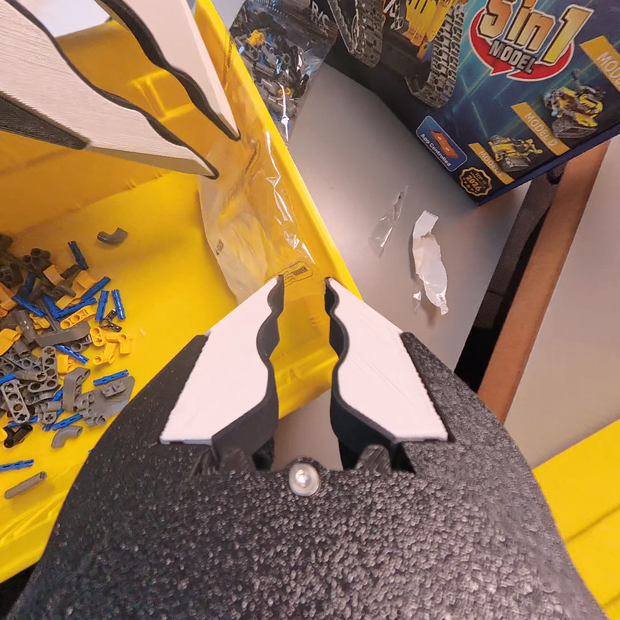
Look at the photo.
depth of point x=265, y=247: 0.171 meters
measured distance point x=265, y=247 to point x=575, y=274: 0.239 meters
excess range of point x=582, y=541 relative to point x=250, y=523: 0.093 meters
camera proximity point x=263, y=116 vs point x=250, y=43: Point x=263, y=116
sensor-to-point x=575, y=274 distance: 0.211 meters
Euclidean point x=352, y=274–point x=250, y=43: 0.219 meters
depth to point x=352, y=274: 0.248 meters
